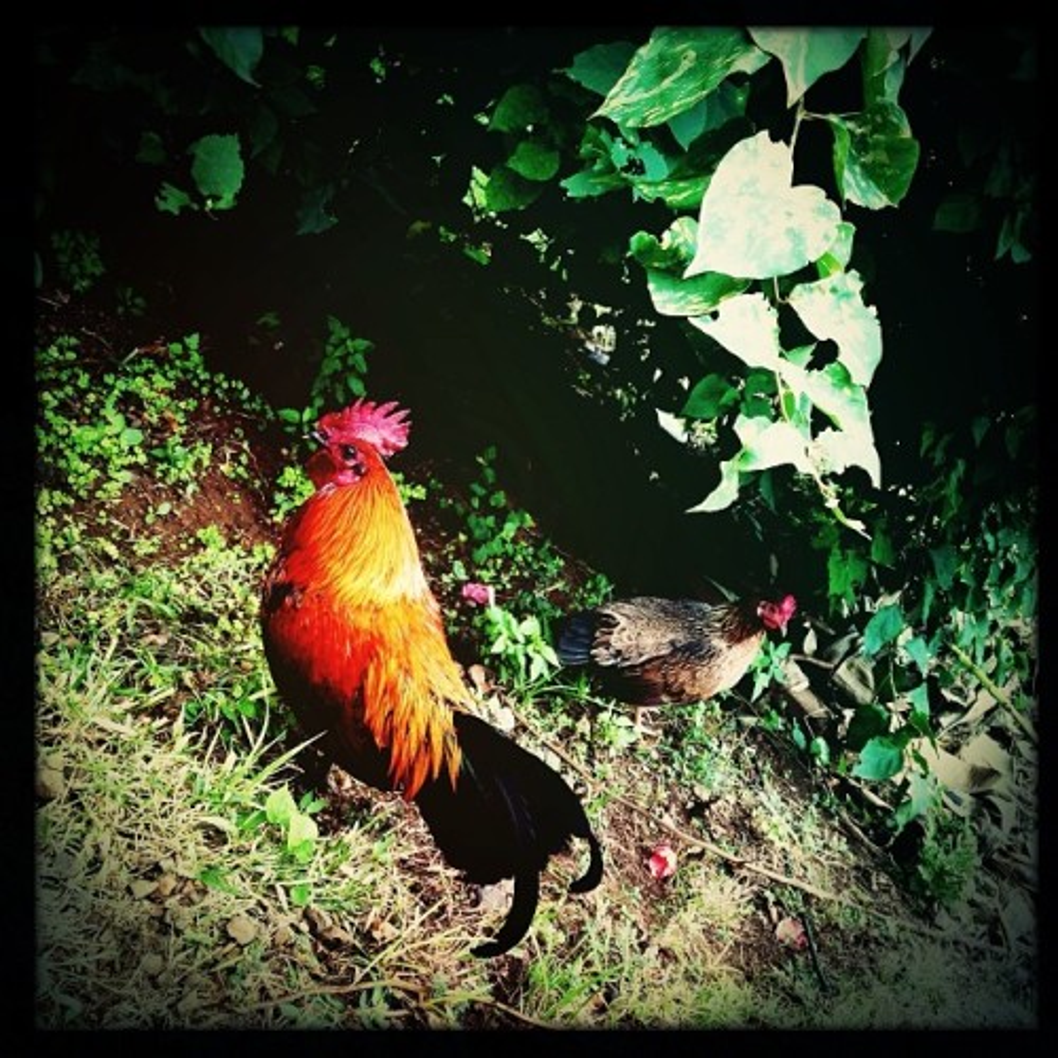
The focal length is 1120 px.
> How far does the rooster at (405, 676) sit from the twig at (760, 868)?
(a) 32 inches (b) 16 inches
b
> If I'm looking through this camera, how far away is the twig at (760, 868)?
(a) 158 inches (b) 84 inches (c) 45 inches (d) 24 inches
c
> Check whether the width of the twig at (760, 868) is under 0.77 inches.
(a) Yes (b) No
a
